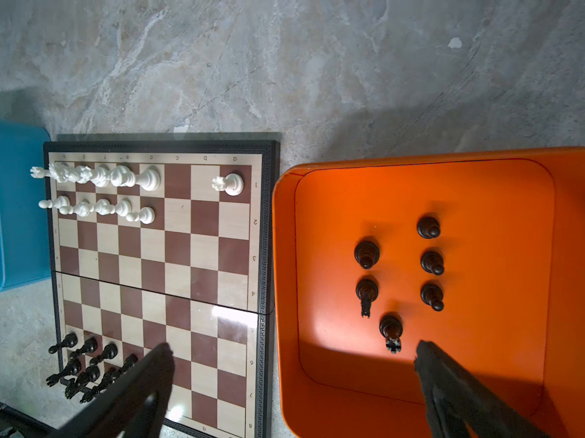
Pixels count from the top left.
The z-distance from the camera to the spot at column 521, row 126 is 16.8 cm.
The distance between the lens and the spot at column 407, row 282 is 19.7 cm.
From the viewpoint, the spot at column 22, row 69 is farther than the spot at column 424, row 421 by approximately 12.0 cm.
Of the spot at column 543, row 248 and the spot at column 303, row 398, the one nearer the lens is the spot at column 543, row 248.
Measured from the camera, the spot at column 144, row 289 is 26.3 cm away.
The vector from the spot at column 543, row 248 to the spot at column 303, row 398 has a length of 20.6 cm.
